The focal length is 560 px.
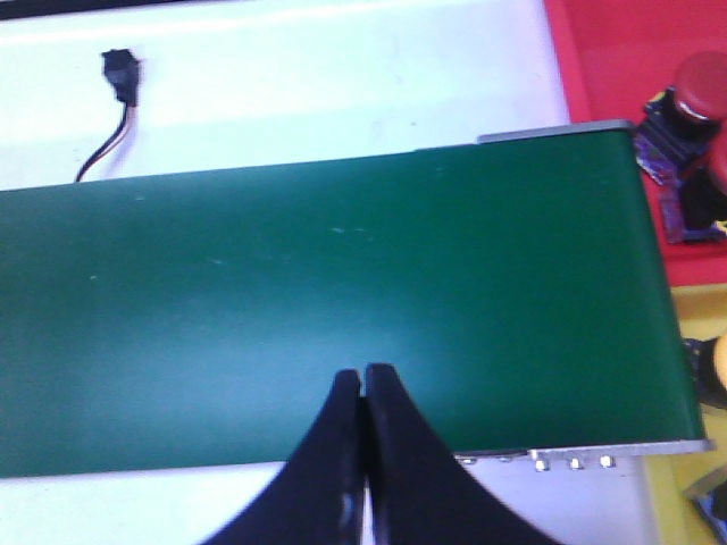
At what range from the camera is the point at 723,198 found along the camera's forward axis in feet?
0.928

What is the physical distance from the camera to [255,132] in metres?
0.380

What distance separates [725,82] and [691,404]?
0.158 metres

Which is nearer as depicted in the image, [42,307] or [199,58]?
[42,307]

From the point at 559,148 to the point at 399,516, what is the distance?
9.89 inches

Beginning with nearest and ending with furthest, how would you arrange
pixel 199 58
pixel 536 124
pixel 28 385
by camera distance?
pixel 28 385
pixel 536 124
pixel 199 58

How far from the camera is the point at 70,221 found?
0.290 meters

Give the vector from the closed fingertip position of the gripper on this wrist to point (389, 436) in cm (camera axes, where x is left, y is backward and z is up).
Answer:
(-0.1, 3.2, 0.5)

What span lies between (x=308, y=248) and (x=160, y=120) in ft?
0.596

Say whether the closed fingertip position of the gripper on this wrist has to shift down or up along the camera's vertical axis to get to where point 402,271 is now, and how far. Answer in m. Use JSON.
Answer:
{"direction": "up", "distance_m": 0.026}

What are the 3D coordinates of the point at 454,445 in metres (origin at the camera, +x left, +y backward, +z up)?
(-0.041, -0.245, -0.081)

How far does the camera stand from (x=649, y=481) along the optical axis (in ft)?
0.885

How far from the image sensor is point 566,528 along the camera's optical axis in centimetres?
29.4

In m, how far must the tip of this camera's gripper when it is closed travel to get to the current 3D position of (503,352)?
0.152

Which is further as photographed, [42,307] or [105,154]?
[105,154]

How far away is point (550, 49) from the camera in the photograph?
1.250 feet

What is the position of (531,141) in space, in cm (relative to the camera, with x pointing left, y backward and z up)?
(-8.6, -28.4, 6.0)

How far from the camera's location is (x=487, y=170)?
28.1 cm

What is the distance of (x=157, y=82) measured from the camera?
15.64 inches

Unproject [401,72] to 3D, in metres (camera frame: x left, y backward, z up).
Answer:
(-0.028, -0.385, 0.128)

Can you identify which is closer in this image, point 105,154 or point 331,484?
point 331,484

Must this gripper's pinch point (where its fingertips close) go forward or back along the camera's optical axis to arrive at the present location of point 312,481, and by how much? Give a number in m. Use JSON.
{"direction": "back", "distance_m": 0.043}

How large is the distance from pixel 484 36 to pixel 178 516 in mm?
357

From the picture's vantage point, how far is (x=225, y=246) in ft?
0.918

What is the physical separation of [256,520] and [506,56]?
376 mm

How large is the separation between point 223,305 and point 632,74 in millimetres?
299

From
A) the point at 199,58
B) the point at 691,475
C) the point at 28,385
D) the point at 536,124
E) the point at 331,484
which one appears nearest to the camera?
the point at 331,484
